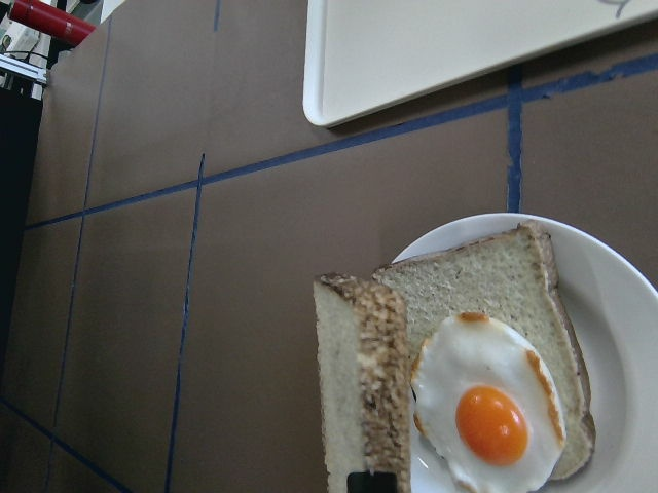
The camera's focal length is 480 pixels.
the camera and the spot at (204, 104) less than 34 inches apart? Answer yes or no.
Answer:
Yes
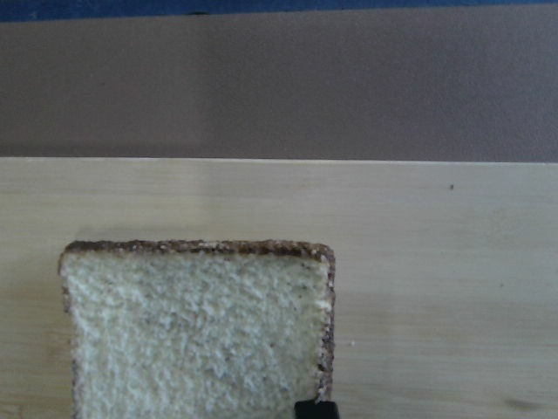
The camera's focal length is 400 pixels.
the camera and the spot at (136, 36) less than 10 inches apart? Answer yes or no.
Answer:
Yes
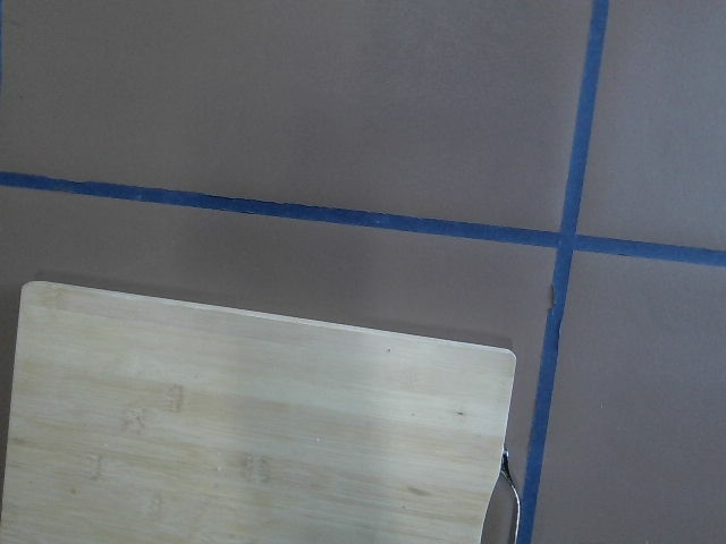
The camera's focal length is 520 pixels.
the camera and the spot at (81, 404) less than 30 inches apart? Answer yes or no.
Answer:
Yes
